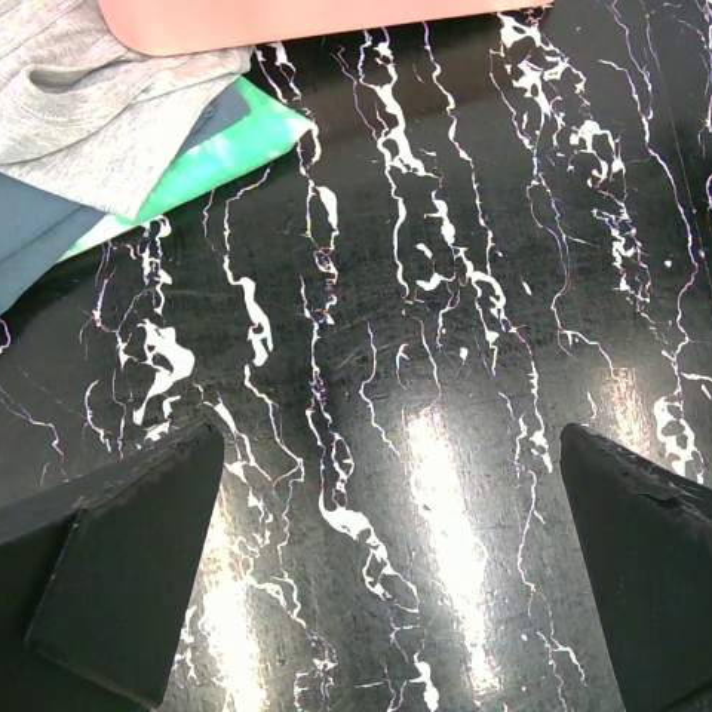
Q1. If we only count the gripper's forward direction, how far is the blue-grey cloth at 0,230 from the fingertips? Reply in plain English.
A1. The blue-grey cloth at 0,230 is 5.9 inches ahead.

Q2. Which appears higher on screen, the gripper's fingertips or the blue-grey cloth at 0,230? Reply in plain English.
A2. In the shot, the blue-grey cloth at 0,230 appears higher than the gripper's fingertips.

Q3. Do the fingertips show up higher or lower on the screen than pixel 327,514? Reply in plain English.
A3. In the photo, the fingertips appear higher than pixel 327,514.

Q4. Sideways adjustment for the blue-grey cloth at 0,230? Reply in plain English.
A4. 7.8 inches left or so.

